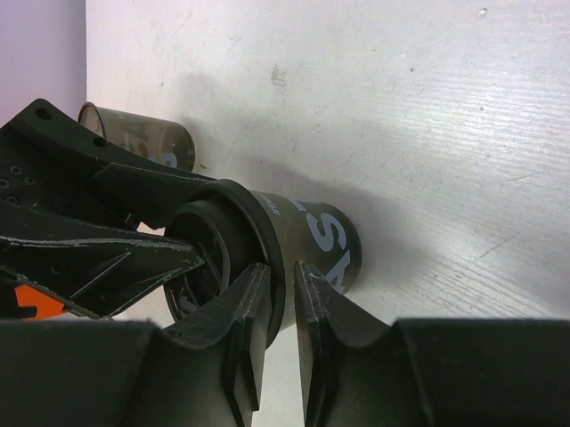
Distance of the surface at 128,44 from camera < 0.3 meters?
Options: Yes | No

No

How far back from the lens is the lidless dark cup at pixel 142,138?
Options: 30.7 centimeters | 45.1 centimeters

30.7 centimeters

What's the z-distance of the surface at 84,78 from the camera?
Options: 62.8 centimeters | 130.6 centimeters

62.8 centimeters

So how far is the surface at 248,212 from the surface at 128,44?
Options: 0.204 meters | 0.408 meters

0.408 meters

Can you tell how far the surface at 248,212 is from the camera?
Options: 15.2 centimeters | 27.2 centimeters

15.2 centimeters

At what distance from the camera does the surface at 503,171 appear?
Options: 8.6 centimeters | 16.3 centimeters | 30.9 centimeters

16.3 centimeters

